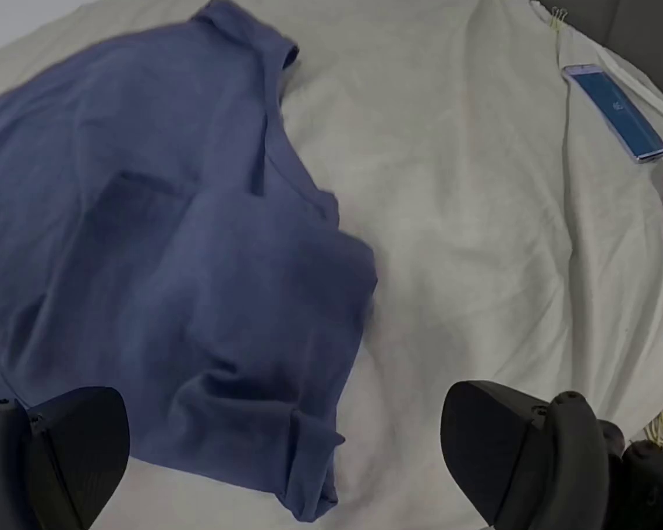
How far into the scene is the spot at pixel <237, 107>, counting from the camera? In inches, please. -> 9.5 inches.
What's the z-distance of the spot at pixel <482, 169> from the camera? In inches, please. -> 8.6 inches.
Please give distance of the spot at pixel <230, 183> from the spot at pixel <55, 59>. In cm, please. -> 50.0 centimetres.
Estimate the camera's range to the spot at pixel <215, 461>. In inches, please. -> 5.6 inches.
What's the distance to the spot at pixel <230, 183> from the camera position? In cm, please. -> 20.3 centimetres.
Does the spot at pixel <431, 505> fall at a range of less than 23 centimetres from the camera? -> Yep.
